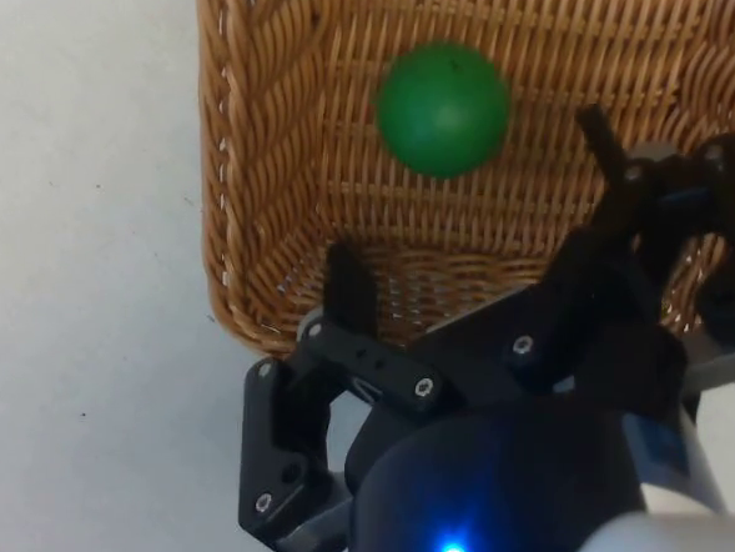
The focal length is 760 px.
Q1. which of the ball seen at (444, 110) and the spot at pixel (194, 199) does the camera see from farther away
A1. The spot at pixel (194, 199), I'd say.

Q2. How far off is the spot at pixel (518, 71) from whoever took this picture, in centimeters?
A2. It's about 27.3 cm away.

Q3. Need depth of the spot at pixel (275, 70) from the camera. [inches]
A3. About 9.7 in from the camera.

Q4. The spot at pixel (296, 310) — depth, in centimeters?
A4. The depth is 30.4 cm.

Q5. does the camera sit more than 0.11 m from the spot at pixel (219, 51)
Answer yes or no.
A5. yes

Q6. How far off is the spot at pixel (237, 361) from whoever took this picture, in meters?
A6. It's 0.396 m away.

